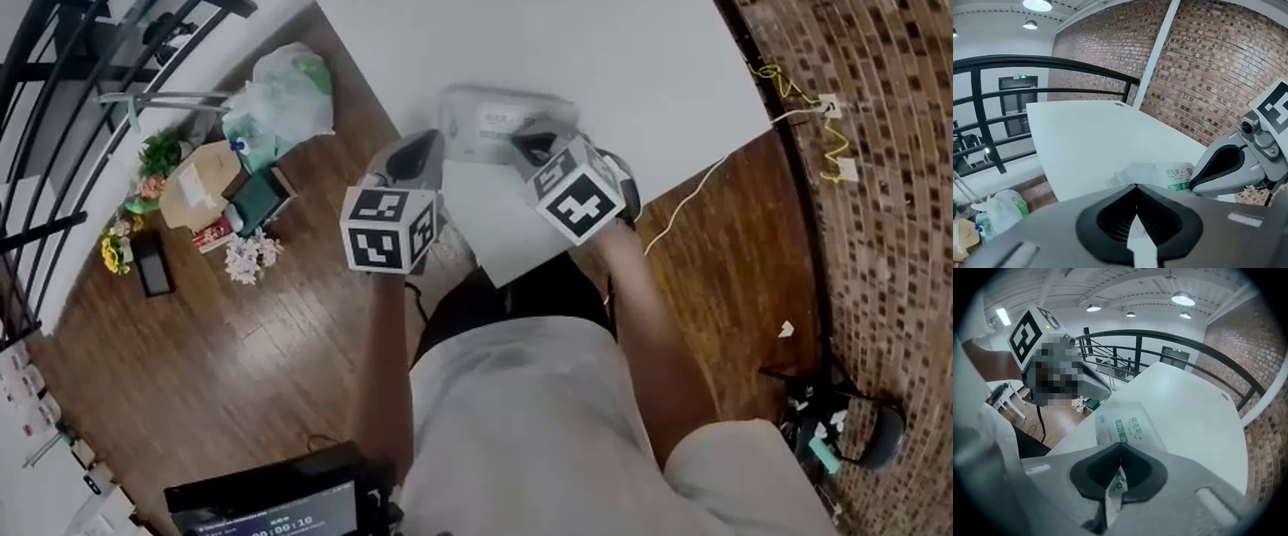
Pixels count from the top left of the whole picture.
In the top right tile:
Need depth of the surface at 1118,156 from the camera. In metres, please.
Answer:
Looks like 0.267 metres.
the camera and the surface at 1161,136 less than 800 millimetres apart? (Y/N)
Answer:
Y
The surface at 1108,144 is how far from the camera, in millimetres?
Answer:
That's 299 millimetres.
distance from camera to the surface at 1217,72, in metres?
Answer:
About 0.701 metres.
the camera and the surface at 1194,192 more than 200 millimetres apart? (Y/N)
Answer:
N
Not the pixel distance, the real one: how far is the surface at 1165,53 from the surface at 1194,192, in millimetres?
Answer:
roughly 1472 millimetres
